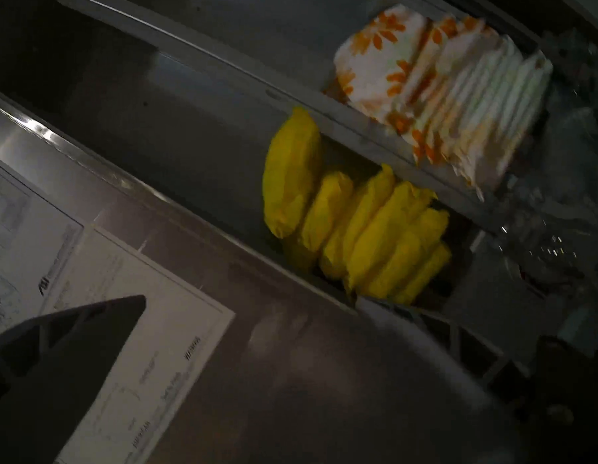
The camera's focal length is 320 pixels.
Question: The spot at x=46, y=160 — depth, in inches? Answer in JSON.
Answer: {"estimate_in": 8.9}

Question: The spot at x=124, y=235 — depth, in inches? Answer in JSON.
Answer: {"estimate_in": 9.0}

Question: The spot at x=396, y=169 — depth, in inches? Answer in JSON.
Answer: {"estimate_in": 9.1}

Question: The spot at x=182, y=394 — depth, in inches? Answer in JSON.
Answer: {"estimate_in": 9.1}

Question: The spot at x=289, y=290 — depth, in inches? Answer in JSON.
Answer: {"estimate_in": 8.7}

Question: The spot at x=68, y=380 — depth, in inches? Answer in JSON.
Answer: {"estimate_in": 2.6}

